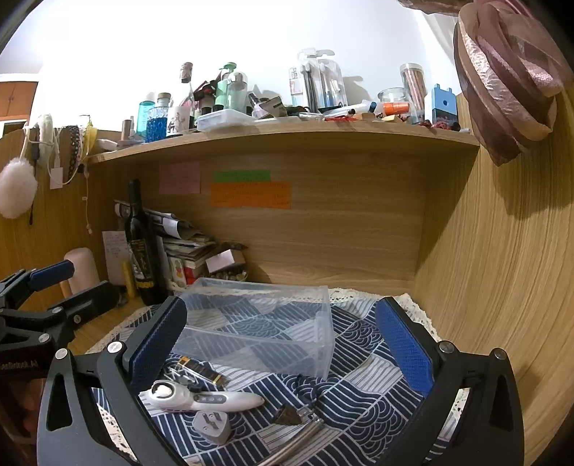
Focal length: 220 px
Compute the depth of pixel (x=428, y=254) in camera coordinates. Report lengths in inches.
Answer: About 16.2 inches
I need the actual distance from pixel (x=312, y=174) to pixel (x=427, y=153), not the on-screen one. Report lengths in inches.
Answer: About 10.1 inches
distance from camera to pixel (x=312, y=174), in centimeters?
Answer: About 48.5 centimeters
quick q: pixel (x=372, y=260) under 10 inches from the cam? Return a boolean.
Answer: False
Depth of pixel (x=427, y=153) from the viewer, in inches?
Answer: About 14.2 inches
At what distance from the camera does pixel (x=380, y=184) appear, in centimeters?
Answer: About 45.9 centimeters
